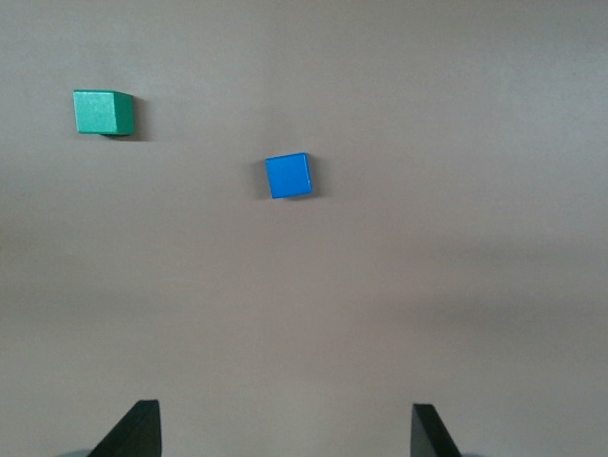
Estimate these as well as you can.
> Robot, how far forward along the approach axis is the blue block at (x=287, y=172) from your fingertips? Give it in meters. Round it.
0.37 m
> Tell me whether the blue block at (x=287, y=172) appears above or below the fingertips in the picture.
above
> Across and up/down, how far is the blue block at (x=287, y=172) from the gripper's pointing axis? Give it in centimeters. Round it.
2 cm to the left, 12 cm up
